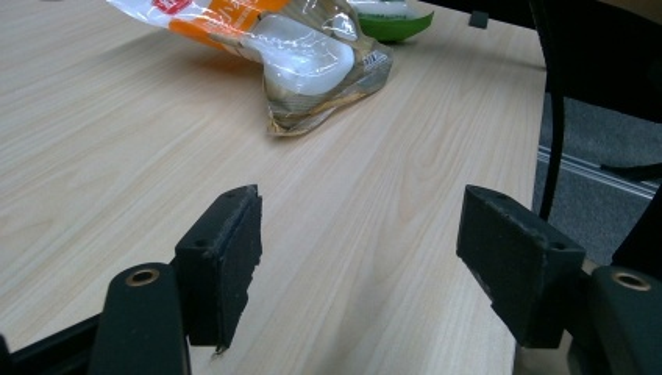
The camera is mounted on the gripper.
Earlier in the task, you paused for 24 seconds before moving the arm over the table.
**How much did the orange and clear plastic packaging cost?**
I can't tell its price.

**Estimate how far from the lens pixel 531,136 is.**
about 263 mm

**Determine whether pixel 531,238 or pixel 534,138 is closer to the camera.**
pixel 531,238

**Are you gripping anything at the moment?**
No, there's nothing between my jaws.

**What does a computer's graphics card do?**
It processes and produces the images that are shown on the screen.

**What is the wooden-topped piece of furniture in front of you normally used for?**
It's a table or desk, normally used for working at or putting things on.

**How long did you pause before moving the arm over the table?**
I paused for 24 seconds.

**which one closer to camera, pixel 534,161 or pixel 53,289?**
pixel 53,289

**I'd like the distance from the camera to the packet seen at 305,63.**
about 246 mm

